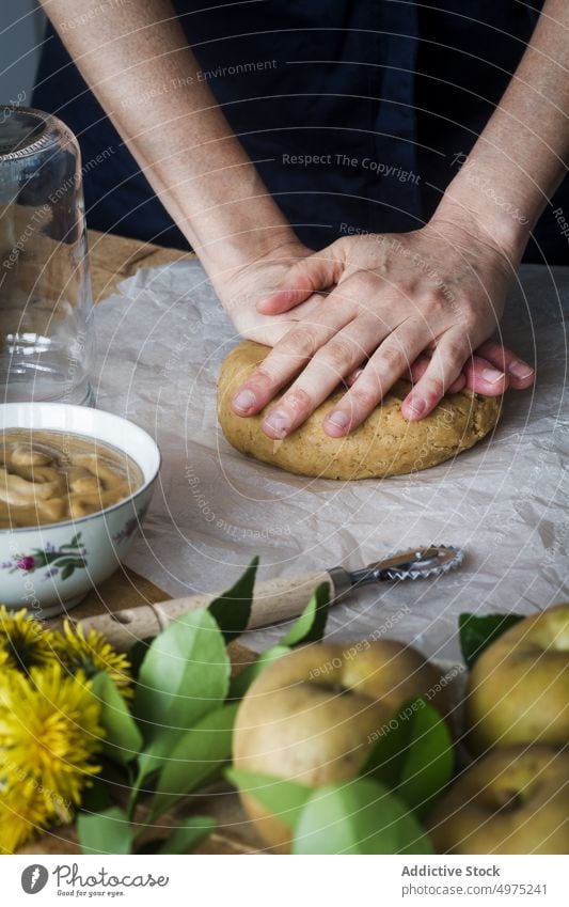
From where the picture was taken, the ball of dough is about 32.9 inches away.
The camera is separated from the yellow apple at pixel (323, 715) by 22.0 inches.
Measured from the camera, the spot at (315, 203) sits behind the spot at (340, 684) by 18.6 inches.
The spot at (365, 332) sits 33.9 inches from the camera.
